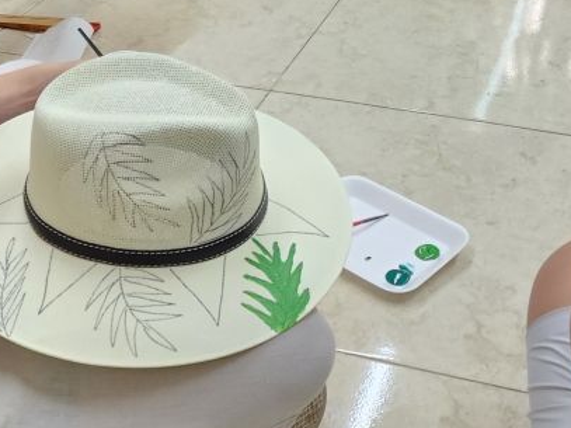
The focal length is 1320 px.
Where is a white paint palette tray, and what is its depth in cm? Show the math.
Position in the image: (397, 237)
Opposite edges: (341, 184), (442, 267)
Apparent size = √((442 - 341)² + (267 - 184)²) = 131 px
Physical size ≈ 15.9 cm
Depth = focal length · physical size / apparent size = 1320 · 15.9 / 131 = 160.2 cm
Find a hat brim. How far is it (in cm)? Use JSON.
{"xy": [138, 296], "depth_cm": 107.3}
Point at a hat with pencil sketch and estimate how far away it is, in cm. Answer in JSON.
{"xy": [142, 218], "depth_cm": 107.6}
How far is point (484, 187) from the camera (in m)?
1.71
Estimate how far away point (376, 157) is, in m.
1.77
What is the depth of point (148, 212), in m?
1.07
